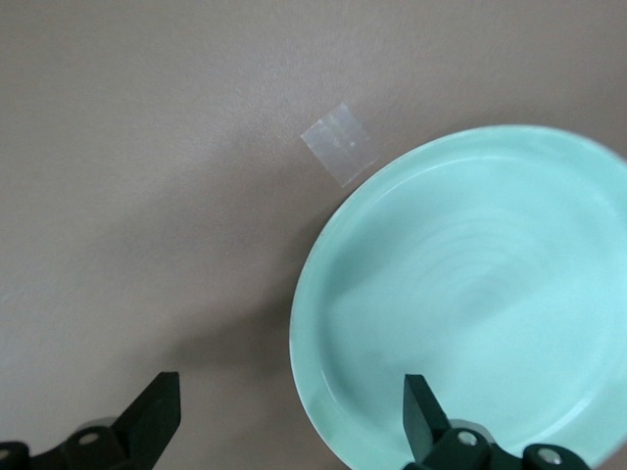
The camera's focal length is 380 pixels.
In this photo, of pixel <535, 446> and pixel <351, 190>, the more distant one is pixel <351, 190>.
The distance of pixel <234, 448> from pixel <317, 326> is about 3.2in.
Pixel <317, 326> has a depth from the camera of 7.1in.
